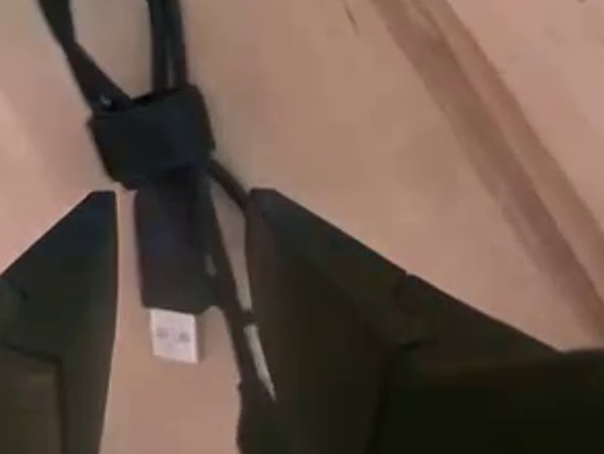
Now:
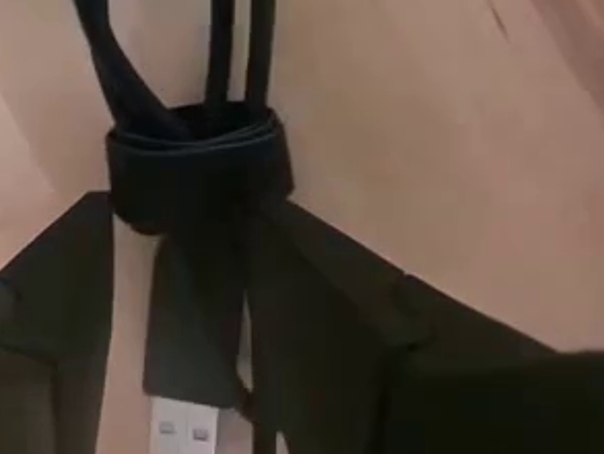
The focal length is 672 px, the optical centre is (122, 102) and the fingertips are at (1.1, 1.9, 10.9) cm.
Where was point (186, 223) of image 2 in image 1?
[153, 179]
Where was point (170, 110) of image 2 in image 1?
[133, 100]
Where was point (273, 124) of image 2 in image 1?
[198, 99]
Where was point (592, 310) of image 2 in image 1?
[422, 226]
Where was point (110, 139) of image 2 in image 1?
[90, 126]
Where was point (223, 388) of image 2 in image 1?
[199, 294]
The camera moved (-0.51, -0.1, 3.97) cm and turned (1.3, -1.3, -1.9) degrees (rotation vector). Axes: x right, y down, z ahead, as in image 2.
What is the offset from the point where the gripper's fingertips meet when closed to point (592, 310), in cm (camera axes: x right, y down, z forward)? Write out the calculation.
Same point in image 1: (422, 226)
Lens distortion: small
Without the rotation = (422, 226) rotated by (-1.3, 1.3, 1.9) degrees = (437, 254)
Disparity in x = 437 - 592 = -155 px
Pixels from centre = 437 - 122 = 315 px
Depth = (focal length * move right - pixels from centre * move ahead) / disparity = (672 * (-0.51) - 315 * 3.97) / (-155) = (-342.72 - 1250.55) / (-155) = -1593.27 / (-155) = 10.3 cm
Right of the camera = (x - centre x) * depth / focal length = (592 - 122) * 10.3 / 672 = 7.2 cm
Down from the camera = (y - centre y) * depth / focal length = (310 - 102) * 10.3 / 672 = 3.2 cm
From the fingertips = (right, down, depth) - fingertips = (7.2, 3.2, 10.3) - (1.1, 1.9, 10.9) = (6.1, 1.3, -0.6) cm
Between the fingers? no
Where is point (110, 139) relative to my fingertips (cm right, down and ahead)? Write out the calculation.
Same point in image 1: (90, 126)
Lens distortion: small
Without the rotation = (90, 126) rotated by (-1.3, 1.3, 1.9) degrees = (104, 140)
Disparity in x = 104 - 110 = -6 px, too small to triangulate
Estimated depth ~ 10.1 cm
Right of the camera = (x - centre x) * depth / focal length = (110 - 122) * 10.1 / 672 = -0.2 cm
Down from the camera = (y - centre y) * depth / focal length = (139 - 102) * 10.1 / 672 = 0.6 cm
From the fingertips = (right, down, depth) - fingertips = (-0.2, 0.6, 10.1) - (1.1, 1.9, 10.9) = (-1.3, -1.3, -0.8) cm
Between the fingers? maybe
